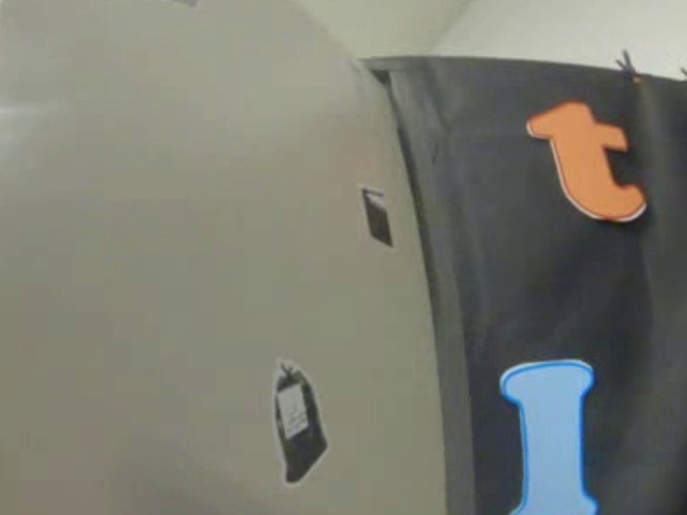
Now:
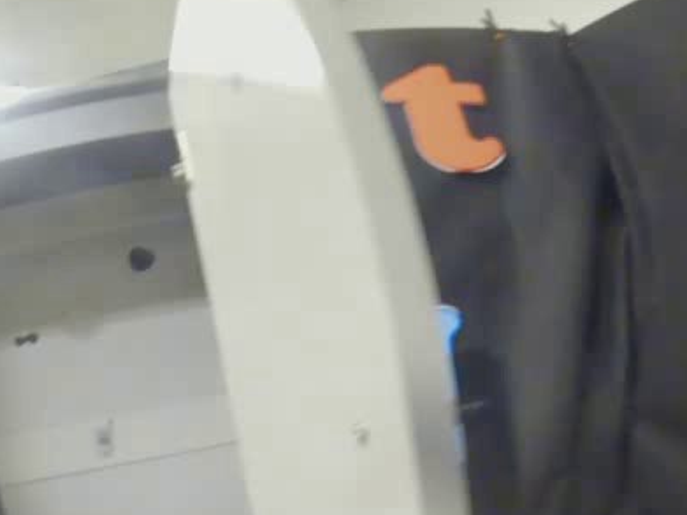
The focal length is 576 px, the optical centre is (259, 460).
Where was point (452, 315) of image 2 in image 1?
[583, 371]
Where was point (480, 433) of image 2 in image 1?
[601, 494]
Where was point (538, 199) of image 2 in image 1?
[676, 255]
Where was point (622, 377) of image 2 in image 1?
out of view
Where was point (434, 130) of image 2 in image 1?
[579, 173]
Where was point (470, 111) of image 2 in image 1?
[613, 156]
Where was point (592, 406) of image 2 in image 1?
out of view
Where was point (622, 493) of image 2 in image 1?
out of view
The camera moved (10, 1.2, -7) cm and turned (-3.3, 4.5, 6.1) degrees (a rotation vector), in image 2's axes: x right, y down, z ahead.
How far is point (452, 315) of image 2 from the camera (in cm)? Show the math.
Match in image 1: (583, 371)
Lens distortion: too large to triangulate
Depth by eye ≈ 84.1 cm
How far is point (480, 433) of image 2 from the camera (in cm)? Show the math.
Match in image 1: (601, 494)
Lens distortion: too large to triangulate
Depth by eye ≈ 89.6 cm
